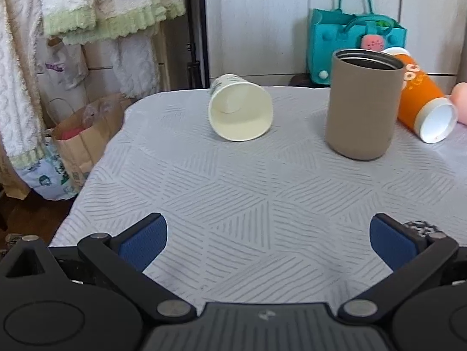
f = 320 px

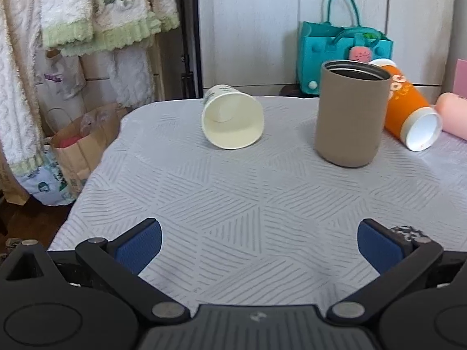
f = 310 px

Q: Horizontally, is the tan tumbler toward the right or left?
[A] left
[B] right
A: B
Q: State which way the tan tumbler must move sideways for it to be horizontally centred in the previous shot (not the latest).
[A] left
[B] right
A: A
